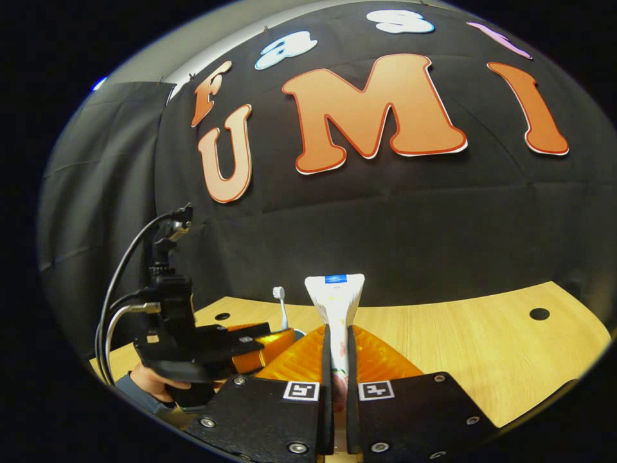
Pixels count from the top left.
please estimate depth for the spot at pixel <285, 150>
Somewhere near 43.7 centimetres.
Could you check which is nearer to the camera, the spot at pixel <206, 271> or the spot at pixel <367, 92>?
The spot at pixel <367, 92> sits closer.
In this picture, how far from the camera is the spot at pixel <413, 212>?
Close to 34.2 centimetres.
Which is closest to the camera between the spot at pixel <387, 111> and the spot at pixel <372, 276>?
I'd say the spot at pixel <387, 111>.
